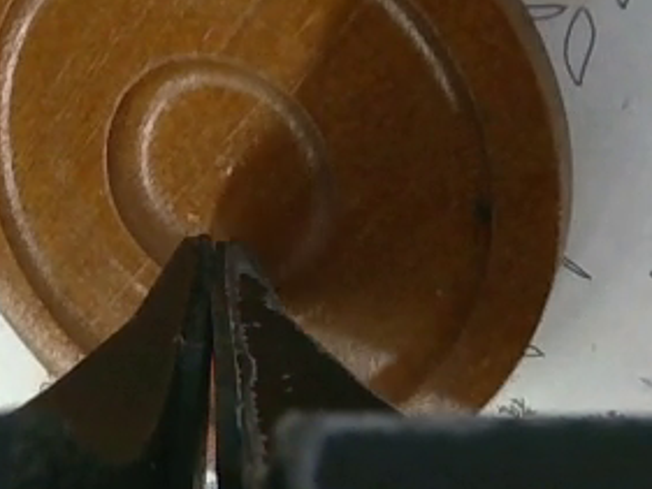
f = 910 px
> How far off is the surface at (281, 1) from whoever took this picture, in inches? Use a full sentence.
Relative to the camera, the surface at (281, 1) sits at a depth of 5.0in.
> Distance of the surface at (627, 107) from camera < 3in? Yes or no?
no
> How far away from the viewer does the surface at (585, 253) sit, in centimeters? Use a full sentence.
Relative to the camera, the surface at (585, 253) sits at a depth of 13.8cm.
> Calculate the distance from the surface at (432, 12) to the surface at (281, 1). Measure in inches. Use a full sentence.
The straight-line distance between the surface at (432, 12) and the surface at (281, 1) is 0.9in.
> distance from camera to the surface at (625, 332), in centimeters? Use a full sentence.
The distance between the lens and the surface at (625, 332) is 14.1cm.
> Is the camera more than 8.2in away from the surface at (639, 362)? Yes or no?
no
